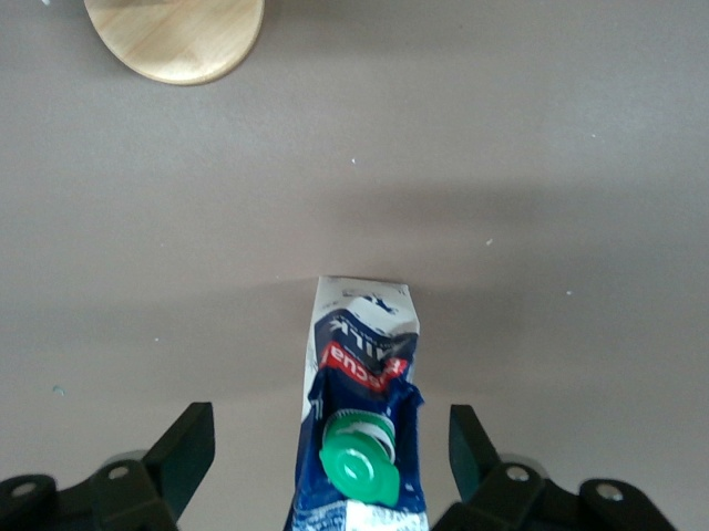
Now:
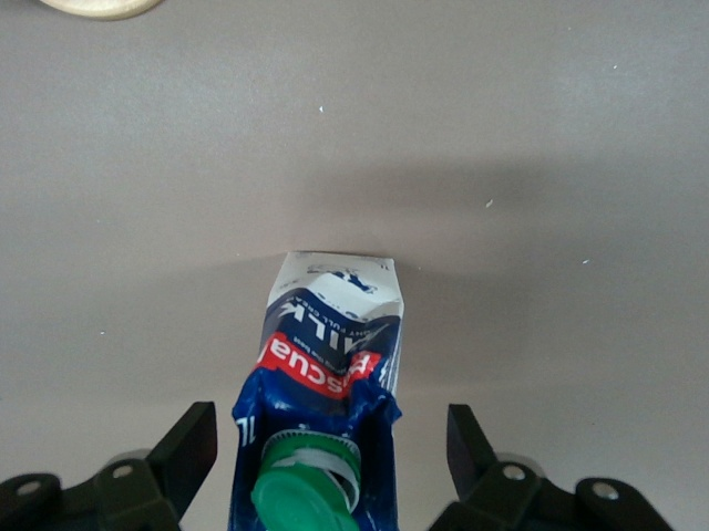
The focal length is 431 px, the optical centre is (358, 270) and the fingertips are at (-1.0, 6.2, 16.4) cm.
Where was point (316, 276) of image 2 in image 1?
[351, 299]
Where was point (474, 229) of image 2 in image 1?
[477, 253]
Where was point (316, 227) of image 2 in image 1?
[343, 255]
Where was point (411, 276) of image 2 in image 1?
[422, 298]
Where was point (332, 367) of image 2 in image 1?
[370, 369]
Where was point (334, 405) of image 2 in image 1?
[375, 394]
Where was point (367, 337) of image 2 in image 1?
[394, 348]
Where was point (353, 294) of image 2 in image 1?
[380, 315]
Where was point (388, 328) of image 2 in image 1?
[410, 342]
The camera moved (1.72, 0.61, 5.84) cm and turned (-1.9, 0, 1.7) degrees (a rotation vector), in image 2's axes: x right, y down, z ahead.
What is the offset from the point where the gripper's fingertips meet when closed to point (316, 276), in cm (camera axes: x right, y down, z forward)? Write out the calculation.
In image 1: (351, 299)
Lens distortion: small
Corrected for the turn = (351, 299) rotated by (1.9, 0, -1.7) degrees = (352, 285)
Shift in x = 352 - 316 = 36 px
Pixels from centre = 352 - 358 = -6 px
Depth = (focal length * move right - pixels from centre * move ahead) / shift = (431 * 1.72 - (-6) * 5.84) / 36 = (741.32 - (-35.04)) / 36 = 776.36 / 36 = 21.6 cm
Right of the camera = (x - centre x) * depth / focal length = (316 - 358) * 21.6 / 431 = -2.1 cm
Down from the camera = (y - centre y) * depth / focal length = (276 - 270) * 21.6 / 431 = 0.3 cm
From the fingertips = (right, down, depth) - fingertips = (-2.1, 0.3, 21.6) - (-1.0, 6.2, 16.4) = (-1.1, -5.9, 5.2) cm
Between the fingers? no
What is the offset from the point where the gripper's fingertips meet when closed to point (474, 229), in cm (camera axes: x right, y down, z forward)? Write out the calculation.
In image 1: (477, 253)
Lens distortion: small
Corrected for the turn = (477, 253) rotated by (1.9, 0, -1.7) degrees = (476, 235)
Shift in y = 235 - 229 = 6 px, too small to triangulate
Depth by eye ≈ 30.2 cm
Right of the camera = (x - centre x) * depth / focal length = (474 - 358) * 30.2 / 431 = 8.1 cm
Down from the camera = (y - centre y) * depth / focal length = (229 - 270) * 30.2 / 431 = -2.9 cm
From the fingertips = (right, down, depth) - fingertips = (8.1, -2.9, 30.2) - (-1.0, 6.2, 16.4) = (9.1, -9.1, 13.8) cm
Between the fingers? no
